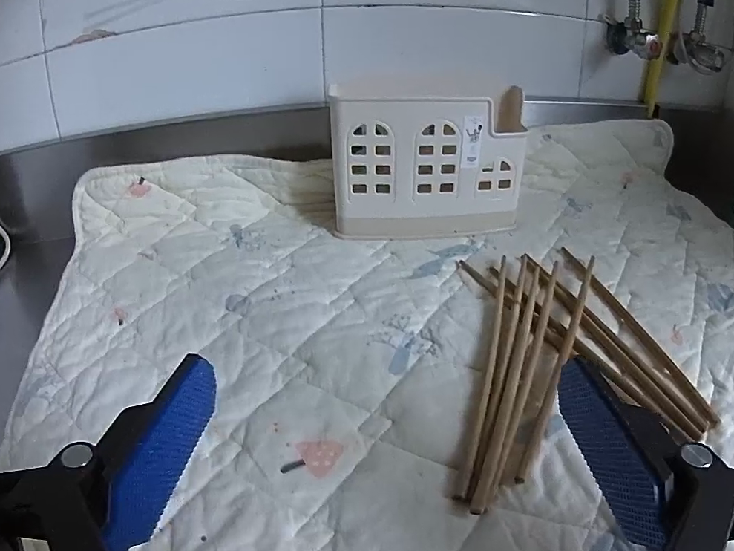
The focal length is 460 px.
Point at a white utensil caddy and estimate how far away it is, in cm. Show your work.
Position in the image: (426, 163)
Edge pixels: (334, 161), (524, 155)
Size in pixels = sqrt((524 - 334)^2 + (161 - 155)^2) = 190 px
Physical size ≈ 18.5 cm
Depth = focal length * physical size / size in pixels = 460 * 18.5 / 190 = 44.8 cm
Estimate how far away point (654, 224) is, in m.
0.480
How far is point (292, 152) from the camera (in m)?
0.491
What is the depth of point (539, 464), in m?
0.232
